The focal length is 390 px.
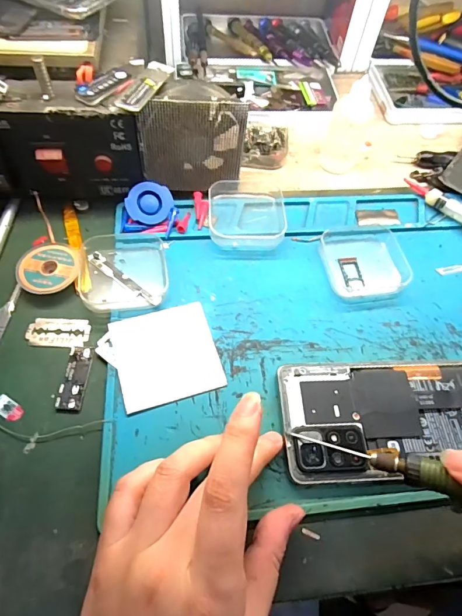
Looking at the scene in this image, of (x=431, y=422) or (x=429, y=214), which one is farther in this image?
(x=429, y=214)

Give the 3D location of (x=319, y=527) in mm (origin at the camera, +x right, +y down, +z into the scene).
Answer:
(52, 127, 224)

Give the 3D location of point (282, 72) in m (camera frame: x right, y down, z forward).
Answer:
(0.060, -0.275, 0.452)

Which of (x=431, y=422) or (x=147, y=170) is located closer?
(x=431, y=422)

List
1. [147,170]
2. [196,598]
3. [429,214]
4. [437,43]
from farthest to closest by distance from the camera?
[437,43] > [429,214] > [147,170] > [196,598]

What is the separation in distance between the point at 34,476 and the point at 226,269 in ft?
0.621

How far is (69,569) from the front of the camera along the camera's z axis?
0.205m

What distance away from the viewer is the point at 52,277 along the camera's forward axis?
0.284 metres

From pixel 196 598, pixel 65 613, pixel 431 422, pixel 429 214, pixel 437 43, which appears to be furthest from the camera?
pixel 437 43

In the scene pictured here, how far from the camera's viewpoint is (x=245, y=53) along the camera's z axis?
0.447 meters

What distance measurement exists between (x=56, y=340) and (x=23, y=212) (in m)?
0.127

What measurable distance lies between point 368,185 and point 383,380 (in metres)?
0.201

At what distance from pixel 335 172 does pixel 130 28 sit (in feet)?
0.713

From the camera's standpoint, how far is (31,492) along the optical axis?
0.729 ft

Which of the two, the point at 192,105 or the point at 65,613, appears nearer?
the point at 65,613

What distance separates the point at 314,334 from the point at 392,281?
84 mm

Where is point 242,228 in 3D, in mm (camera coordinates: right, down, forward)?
(10, -67, 325)

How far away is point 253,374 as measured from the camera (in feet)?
0.871

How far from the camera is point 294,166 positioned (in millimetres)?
379

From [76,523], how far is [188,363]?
0.112 meters

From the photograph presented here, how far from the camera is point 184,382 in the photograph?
0.259m

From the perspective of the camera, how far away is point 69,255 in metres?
0.292

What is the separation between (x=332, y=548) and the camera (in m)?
0.220
